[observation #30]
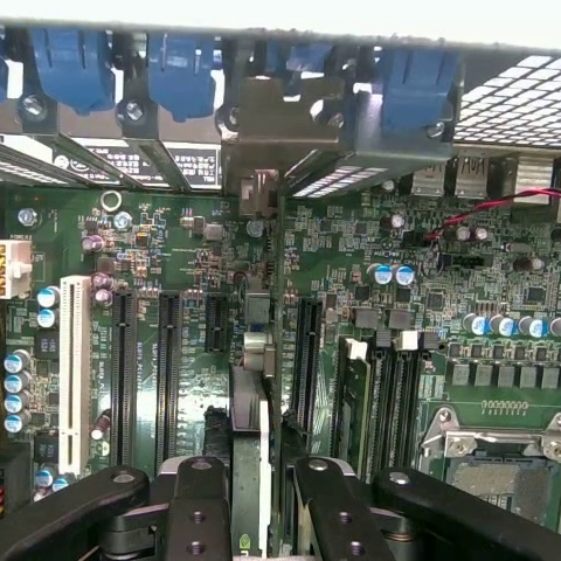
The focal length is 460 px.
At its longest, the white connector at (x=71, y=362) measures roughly 87 mm.
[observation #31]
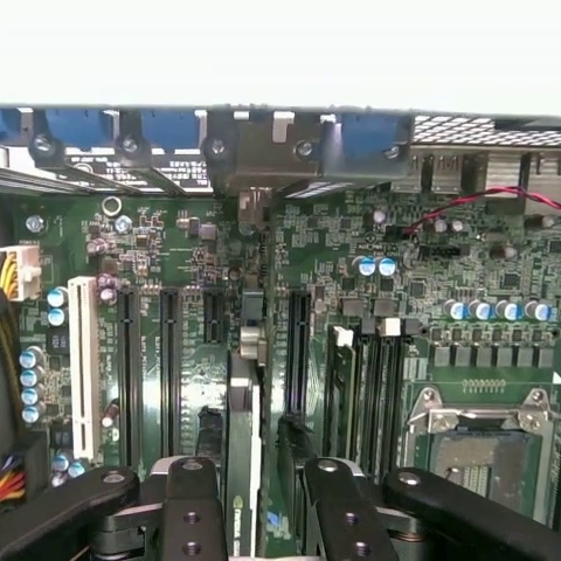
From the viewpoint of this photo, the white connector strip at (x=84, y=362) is 216 mm away.
